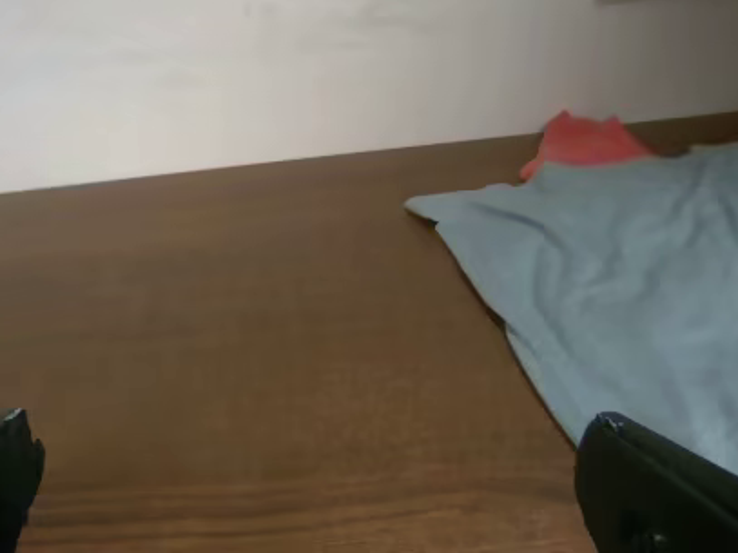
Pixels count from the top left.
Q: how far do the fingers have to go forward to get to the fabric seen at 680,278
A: approximately 24.3 cm
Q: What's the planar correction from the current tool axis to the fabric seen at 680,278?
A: 22.8 cm right and 10.7 cm down
